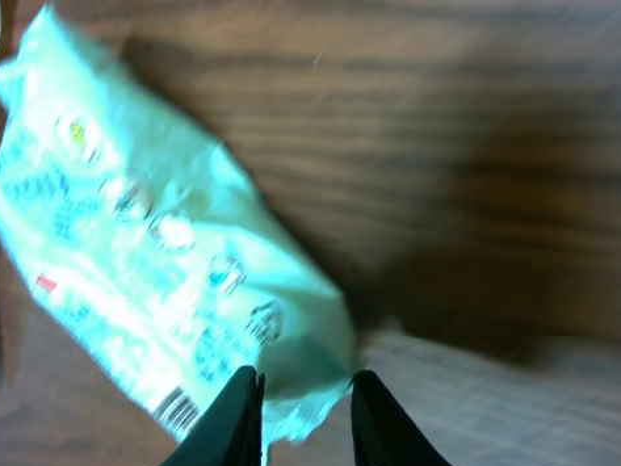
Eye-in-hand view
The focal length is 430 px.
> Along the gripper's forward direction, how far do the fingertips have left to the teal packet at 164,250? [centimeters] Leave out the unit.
2.1
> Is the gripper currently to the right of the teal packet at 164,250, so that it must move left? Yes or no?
yes
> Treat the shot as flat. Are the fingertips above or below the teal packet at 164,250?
below
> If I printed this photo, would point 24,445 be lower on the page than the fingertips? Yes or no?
yes
